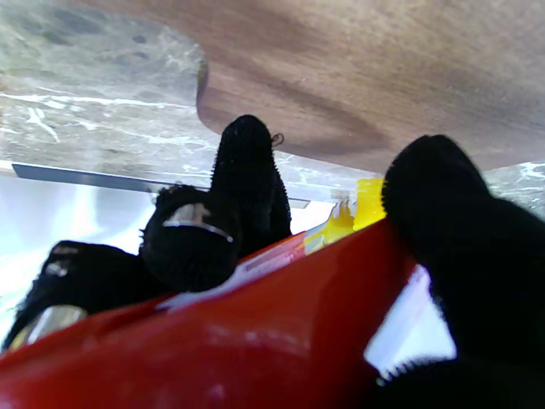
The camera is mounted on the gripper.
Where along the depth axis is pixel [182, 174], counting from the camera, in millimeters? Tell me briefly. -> Along the camera's viewing axis, pixel [182, 174] is 376 mm out.
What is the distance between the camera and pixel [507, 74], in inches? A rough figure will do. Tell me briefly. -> Measured from the camera, pixel [507, 74] is 6 in away.
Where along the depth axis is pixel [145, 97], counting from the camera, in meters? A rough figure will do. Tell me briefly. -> Relative to the camera, pixel [145, 97] sits at a depth of 0.19 m.
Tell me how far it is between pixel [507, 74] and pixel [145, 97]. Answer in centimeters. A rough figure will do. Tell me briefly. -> The segment joining pixel [507, 74] and pixel [145, 97] has a length of 19 cm.
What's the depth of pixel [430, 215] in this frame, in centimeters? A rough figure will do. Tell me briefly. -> The distance from the camera to pixel [430, 215] is 7 cm.
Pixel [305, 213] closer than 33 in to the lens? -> yes
